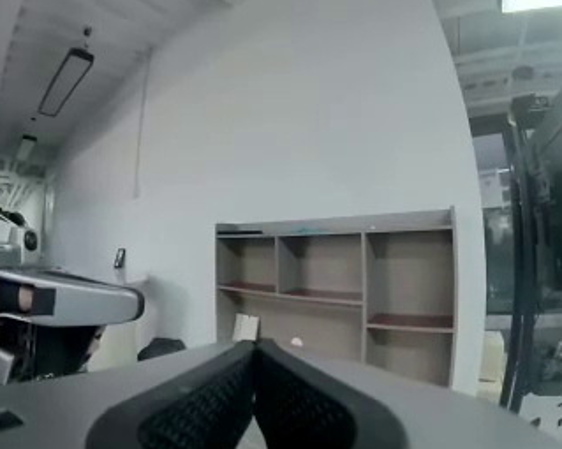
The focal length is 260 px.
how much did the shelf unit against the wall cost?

can't tell from the photo

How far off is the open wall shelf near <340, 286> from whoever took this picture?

0.96 m

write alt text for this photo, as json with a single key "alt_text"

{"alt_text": "a black gripper over a grey surface, facing a tall white wall with an open compartment shelf in front of it"}

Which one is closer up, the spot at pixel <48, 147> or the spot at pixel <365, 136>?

The spot at pixel <365, 136>

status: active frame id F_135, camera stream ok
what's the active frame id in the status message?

the active frame id is F_135.

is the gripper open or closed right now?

it looks closed, with the two black fingers meeting in the middle.

